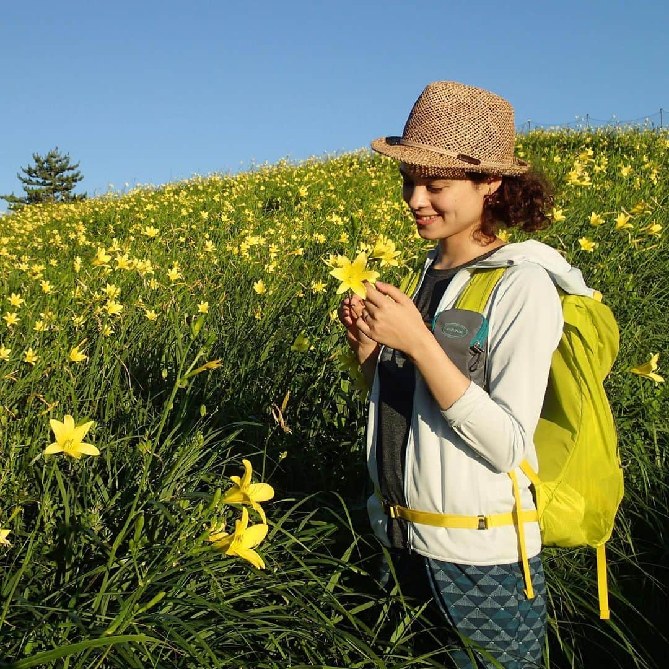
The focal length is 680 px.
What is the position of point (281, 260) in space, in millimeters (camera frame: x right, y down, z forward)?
(-343, -480, 4398)

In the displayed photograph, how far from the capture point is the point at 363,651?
142 cm

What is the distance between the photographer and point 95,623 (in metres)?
1.36

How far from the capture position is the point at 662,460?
2783 mm

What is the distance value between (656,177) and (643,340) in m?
4.63

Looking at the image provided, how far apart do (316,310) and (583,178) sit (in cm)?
193

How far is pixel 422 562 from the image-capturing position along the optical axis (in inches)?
56.6

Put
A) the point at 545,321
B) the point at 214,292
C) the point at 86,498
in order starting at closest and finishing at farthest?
the point at 545,321 → the point at 86,498 → the point at 214,292

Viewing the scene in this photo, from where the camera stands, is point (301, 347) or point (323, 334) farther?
point (323, 334)

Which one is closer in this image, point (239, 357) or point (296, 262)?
point (239, 357)

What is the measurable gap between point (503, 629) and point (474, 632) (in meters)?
0.06

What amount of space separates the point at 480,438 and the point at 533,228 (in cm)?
67

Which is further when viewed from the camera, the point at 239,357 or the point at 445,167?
the point at 239,357

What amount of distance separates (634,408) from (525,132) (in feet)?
38.7

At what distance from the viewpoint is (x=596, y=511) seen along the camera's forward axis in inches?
56.6

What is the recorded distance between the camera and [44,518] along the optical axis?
68.7 inches

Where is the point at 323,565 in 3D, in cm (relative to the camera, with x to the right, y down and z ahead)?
(-3, 69, 203)

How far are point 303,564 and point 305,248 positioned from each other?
381cm

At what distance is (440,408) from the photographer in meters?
1.25

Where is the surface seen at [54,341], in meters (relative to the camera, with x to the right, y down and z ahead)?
(-1.11, 0.03, 2.69)

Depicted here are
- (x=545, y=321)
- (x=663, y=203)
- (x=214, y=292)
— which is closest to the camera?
(x=545, y=321)

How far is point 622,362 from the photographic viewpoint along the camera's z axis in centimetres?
304

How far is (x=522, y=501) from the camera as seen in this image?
54.1 inches
